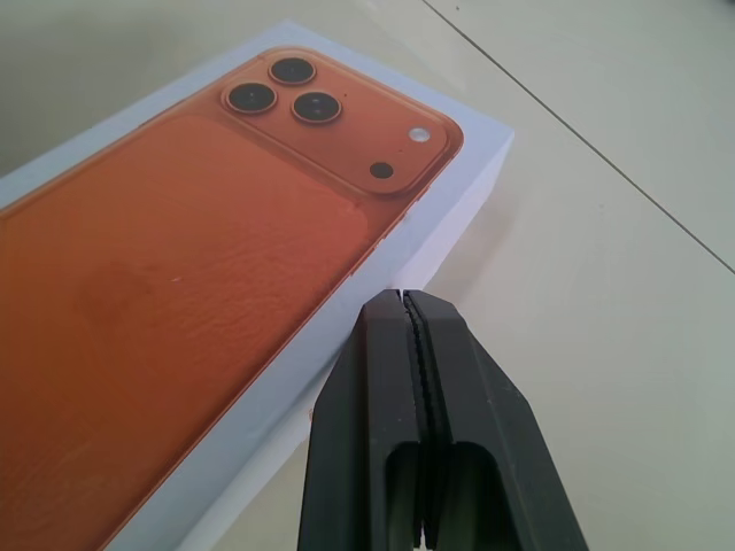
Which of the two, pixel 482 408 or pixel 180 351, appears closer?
pixel 482 408

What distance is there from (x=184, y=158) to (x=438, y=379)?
0.09 metres

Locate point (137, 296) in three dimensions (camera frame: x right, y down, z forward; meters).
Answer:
(-0.047, 0.005, 0.095)

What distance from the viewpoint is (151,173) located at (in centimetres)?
11.4

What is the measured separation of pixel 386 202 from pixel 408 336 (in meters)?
0.05

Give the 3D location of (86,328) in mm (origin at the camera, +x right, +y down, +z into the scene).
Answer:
(-55, 11, 90)

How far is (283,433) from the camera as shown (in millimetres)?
88

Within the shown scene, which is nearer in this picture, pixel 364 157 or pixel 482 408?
pixel 482 408

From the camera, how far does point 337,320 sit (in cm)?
9.6

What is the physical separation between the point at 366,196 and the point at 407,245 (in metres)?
0.02

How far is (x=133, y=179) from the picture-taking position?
0.11m

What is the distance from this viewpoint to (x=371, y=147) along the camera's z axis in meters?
0.13

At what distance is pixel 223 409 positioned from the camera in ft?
0.27

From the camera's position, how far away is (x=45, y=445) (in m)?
0.08

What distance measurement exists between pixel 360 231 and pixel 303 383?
40 millimetres

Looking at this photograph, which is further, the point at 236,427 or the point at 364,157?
the point at 364,157

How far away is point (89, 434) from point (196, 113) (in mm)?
90

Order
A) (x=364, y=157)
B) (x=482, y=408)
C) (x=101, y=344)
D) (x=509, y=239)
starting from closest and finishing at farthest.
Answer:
(x=482, y=408) → (x=101, y=344) → (x=364, y=157) → (x=509, y=239)

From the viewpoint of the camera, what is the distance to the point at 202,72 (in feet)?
0.45

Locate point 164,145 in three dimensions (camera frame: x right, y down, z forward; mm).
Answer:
(-53, -35, 121)

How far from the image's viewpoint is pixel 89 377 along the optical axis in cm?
8.5

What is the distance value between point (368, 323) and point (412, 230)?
0.04 m

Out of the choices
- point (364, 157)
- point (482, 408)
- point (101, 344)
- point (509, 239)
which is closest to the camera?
point (482, 408)
